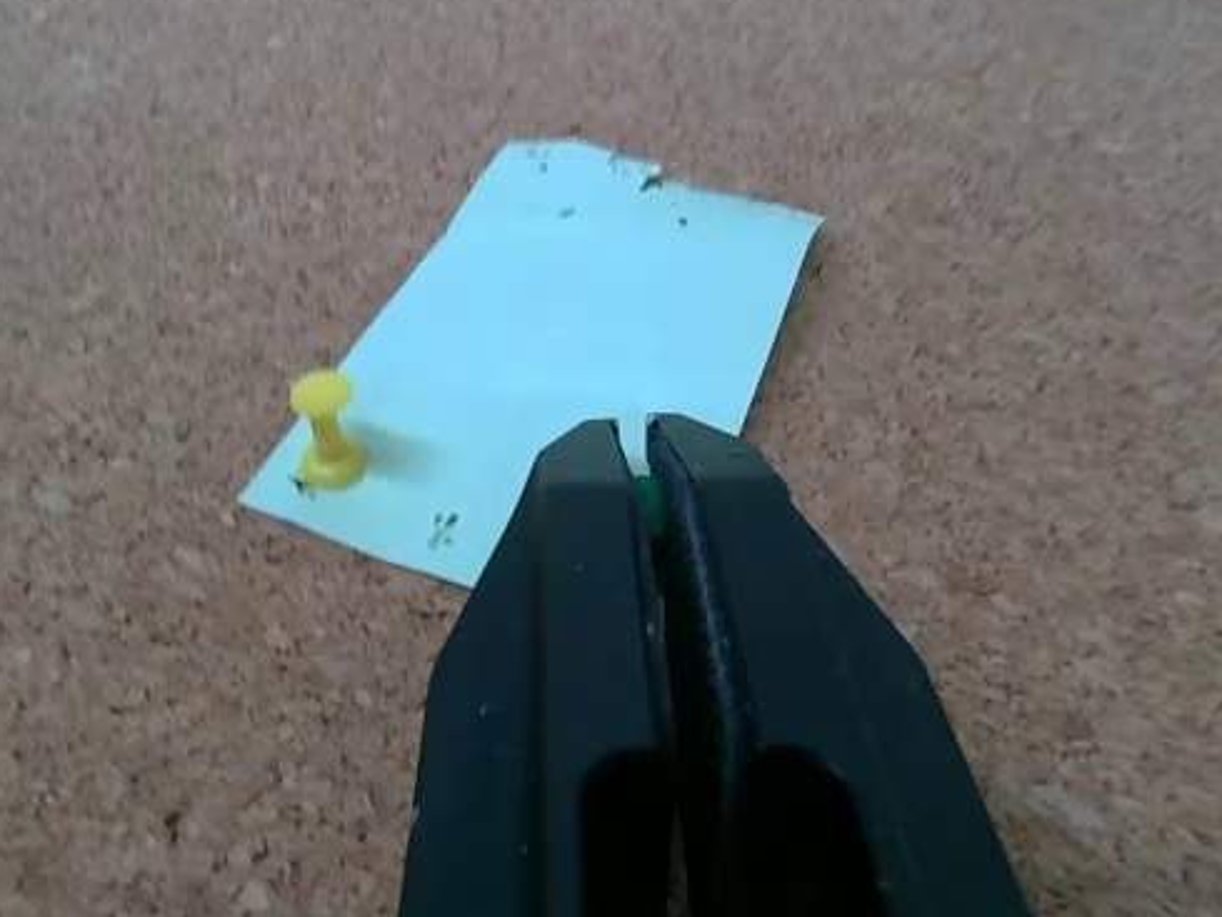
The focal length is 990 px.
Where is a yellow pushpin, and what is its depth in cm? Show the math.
Location: (333, 463)
Endpoints: (322, 370), (335, 489)
Span in pixels = √((335 - 322)² + (489 - 370)²) = 120 px
Real span ≈ 1.4 cm
Distance from the camera = focal length · real span / span in pixels = 990 · 1.4 / 120 = 11.6 cm
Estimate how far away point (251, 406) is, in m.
0.12
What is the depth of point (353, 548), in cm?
10.9
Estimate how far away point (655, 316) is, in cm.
13.1
